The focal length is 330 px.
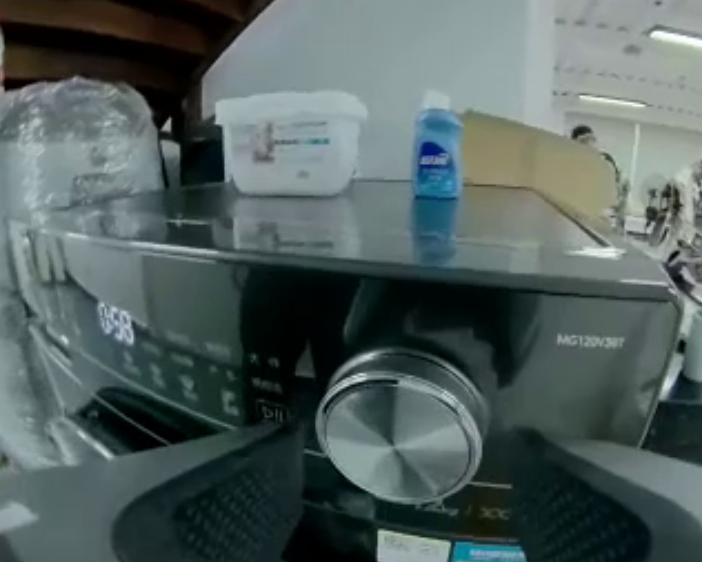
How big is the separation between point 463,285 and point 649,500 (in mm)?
82

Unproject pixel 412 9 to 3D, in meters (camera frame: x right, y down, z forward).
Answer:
(0.235, -1.212, 1.223)

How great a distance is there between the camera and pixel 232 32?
59.48 inches

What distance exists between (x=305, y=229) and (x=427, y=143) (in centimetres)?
21.2

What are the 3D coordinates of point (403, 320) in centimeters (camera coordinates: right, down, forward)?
(1.9, 1.5, 12.0)

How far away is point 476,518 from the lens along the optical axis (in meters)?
0.132

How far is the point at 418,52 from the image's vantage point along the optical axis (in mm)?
1289

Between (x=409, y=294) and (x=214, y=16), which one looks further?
(x=214, y=16)

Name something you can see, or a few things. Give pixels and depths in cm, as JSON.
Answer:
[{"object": "washing machine", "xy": [583, 323], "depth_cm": 9.8}, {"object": "dial", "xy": [398, 425], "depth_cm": 11.1}]

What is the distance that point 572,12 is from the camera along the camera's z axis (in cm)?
240.3

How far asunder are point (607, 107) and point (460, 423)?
19.154 feet

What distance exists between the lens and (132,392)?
0.668 feet

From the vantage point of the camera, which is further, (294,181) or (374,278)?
(294,181)

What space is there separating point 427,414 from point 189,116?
7.321 ft

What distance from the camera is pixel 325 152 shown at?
33.1 centimetres

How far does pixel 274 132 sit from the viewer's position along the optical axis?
33.6cm

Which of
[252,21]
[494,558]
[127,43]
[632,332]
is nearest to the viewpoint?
[632,332]

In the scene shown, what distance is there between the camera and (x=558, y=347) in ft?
0.336
